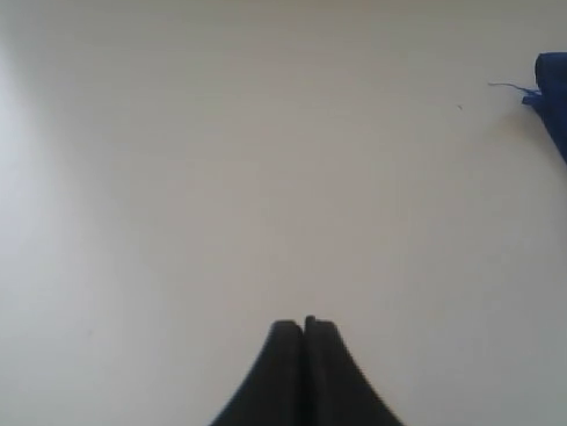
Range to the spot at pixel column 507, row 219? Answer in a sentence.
The spot at pixel column 507, row 219 lies at roughly 30.7 cm from the camera.
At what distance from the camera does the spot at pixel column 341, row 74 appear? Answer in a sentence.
Measured from the camera, the spot at pixel column 341, row 74 is 43.3 cm away.
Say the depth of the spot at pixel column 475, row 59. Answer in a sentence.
The depth at the spot at pixel column 475, row 59 is 43.3 cm.
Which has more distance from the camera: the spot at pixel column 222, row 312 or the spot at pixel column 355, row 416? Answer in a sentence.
Of the pair the spot at pixel column 355, row 416 and the spot at pixel column 222, row 312, the one farther out is the spot at pixel column 222, row 312.
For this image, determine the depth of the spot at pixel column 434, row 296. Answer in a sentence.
The camera is separated from the spot at pixel column 434, row 296 by 27.2 cm.
